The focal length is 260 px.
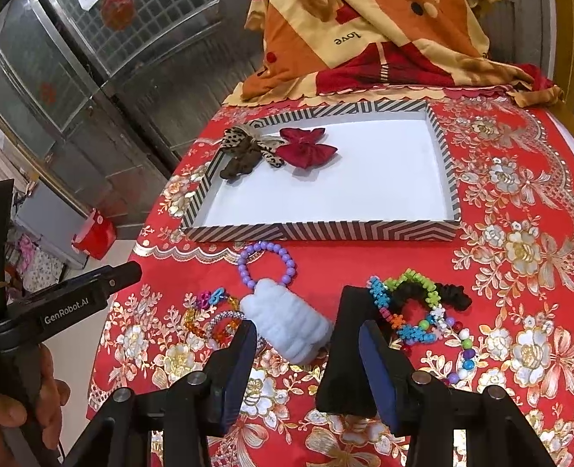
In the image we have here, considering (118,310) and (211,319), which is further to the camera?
(118,310)

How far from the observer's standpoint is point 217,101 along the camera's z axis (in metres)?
0.904

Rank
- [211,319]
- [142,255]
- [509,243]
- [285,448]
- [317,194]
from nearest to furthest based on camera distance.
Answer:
1. [285,448]
2. [509,243]
3. [211,319]
4. [317,194]
5. [142,255]

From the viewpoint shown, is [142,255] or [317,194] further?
[142,255]

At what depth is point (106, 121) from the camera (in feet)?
3.158

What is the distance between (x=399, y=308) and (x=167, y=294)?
29.2 cm

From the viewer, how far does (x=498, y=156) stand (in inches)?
10.31

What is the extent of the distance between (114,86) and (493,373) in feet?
4.724

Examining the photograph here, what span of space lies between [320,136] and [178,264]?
285 millimetres

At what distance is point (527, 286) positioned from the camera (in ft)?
0.559

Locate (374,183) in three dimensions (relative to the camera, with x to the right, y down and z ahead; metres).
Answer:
(0.105, -0.061, 0.302)

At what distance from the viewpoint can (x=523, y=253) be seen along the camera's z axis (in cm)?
18.8

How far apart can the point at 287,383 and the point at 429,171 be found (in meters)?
0.288

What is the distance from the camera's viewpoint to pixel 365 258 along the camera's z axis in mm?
255

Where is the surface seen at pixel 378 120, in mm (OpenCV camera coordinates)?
(139, -181, 369)

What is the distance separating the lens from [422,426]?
0.048m

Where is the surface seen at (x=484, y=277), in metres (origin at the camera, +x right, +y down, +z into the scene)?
(0.188, 0.037, 0.196)

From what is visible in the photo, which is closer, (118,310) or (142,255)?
(118,310)

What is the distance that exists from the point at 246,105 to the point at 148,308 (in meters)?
0.484

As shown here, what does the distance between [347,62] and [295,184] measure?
13.88 inches

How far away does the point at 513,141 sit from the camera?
0.264 meters

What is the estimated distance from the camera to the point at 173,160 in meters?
1.255

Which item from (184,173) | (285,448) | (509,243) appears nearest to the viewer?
(285,448)
